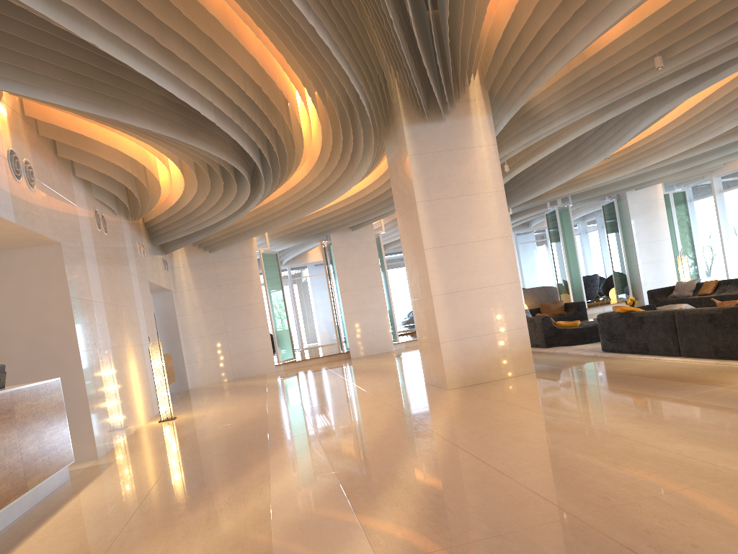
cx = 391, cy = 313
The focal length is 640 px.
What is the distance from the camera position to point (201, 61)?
610 centimetres

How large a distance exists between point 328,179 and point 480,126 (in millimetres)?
4275

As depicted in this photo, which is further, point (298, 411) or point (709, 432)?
point (298, 411)

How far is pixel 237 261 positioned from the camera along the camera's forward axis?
691 inches

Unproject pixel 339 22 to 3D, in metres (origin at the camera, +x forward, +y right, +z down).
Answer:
(5.71, -0.46, -2.60)

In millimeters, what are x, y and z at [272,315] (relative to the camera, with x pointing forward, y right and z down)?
(17838, -3303, 46)

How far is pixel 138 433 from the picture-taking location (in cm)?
934

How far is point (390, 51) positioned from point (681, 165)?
1252cm

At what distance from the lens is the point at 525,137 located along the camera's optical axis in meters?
10.5

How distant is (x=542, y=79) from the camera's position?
7.59 metres

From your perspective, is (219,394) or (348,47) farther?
(219,394)

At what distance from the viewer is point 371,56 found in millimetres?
6800

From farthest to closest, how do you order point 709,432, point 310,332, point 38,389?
point 310,332, point 38,389, point 709,432

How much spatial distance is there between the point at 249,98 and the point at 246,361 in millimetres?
10890

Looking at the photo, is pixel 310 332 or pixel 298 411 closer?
pixel 298 411

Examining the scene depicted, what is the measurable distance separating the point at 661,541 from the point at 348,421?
4.80m

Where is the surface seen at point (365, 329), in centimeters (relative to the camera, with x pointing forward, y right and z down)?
(1792, -71, 43)

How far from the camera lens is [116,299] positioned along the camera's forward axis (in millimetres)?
9989

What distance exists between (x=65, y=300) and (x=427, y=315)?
453 centimetres

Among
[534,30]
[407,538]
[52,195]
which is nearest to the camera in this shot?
[407,538]

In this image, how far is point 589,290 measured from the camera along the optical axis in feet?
75.3

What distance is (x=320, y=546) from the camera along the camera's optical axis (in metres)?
3.38

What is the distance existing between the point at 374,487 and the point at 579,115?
7257mm
